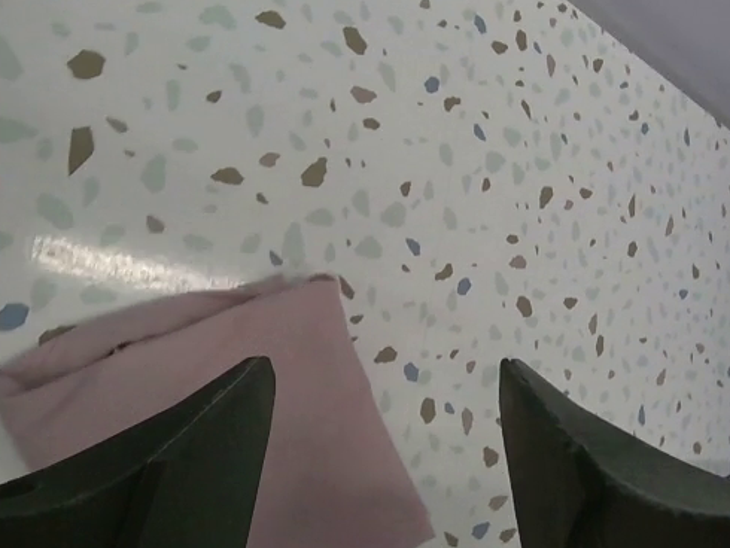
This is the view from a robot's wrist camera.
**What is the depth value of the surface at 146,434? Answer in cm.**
9.7 cm

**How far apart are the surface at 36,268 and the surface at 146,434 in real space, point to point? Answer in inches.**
9.5 in

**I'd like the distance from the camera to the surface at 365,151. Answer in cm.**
40.8 cm

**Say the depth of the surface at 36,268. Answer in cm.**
30.1 cm

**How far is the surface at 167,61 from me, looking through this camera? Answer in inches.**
13.3 in

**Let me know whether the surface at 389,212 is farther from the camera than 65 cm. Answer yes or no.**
No

